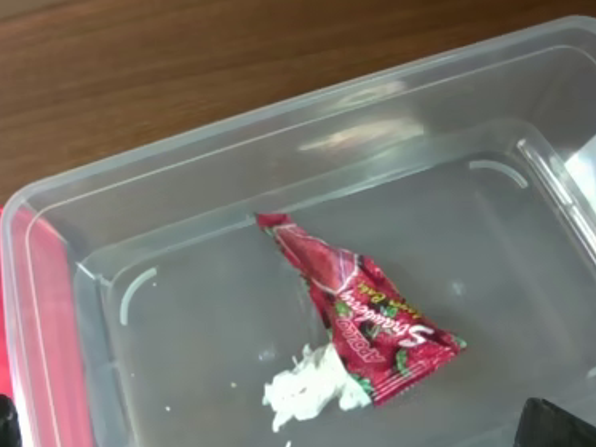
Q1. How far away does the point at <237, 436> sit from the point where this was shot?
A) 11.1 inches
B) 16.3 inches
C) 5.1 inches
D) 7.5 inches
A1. A

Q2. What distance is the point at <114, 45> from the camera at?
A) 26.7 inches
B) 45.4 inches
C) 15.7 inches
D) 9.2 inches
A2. C

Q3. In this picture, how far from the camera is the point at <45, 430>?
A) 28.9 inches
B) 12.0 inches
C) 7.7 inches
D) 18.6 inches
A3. C

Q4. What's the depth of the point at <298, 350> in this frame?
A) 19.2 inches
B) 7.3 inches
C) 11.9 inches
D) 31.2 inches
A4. C

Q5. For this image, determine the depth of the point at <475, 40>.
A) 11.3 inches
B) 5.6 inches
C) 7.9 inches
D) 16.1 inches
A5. D

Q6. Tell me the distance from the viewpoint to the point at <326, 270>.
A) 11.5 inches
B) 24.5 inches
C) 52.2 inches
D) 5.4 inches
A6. A

